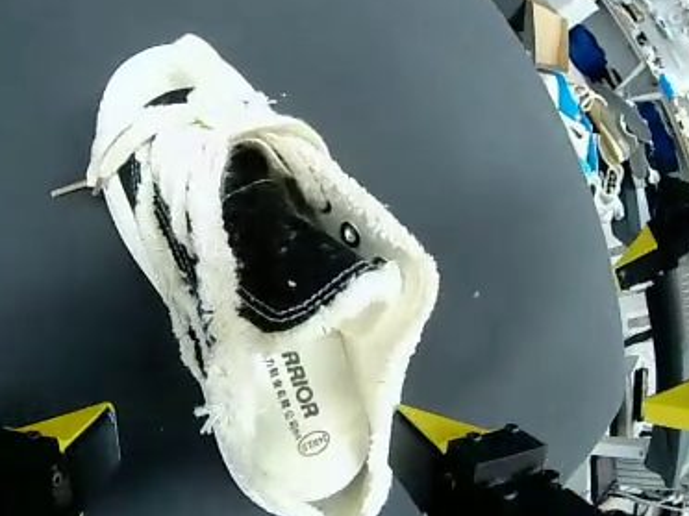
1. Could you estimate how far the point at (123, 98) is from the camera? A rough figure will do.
15 centimeters
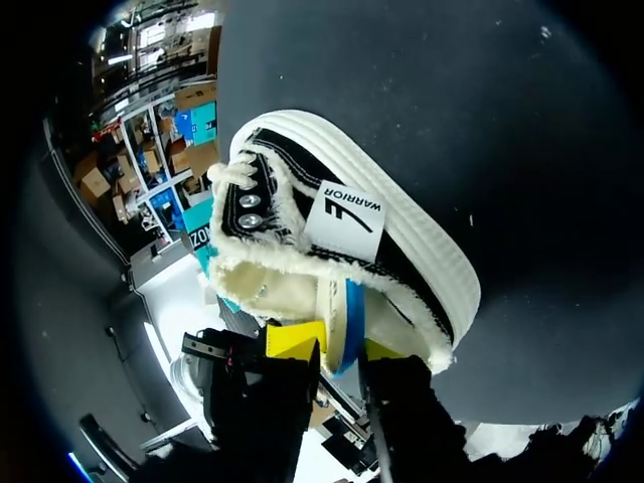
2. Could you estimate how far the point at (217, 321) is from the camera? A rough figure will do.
292 centimeters
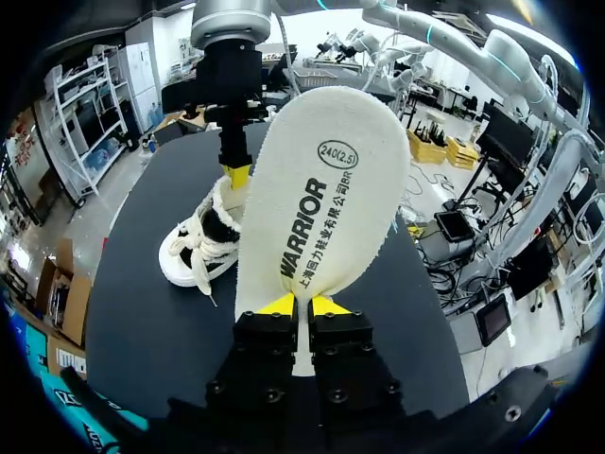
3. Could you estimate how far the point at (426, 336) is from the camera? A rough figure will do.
22 centimeters
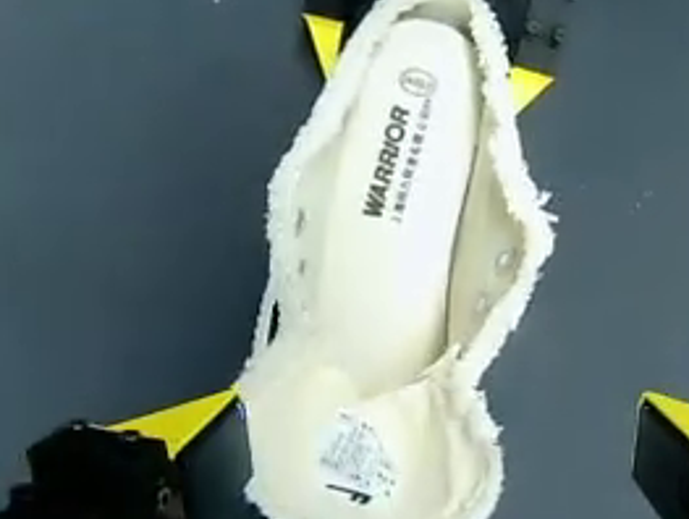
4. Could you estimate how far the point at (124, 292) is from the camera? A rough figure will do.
28 centimeters
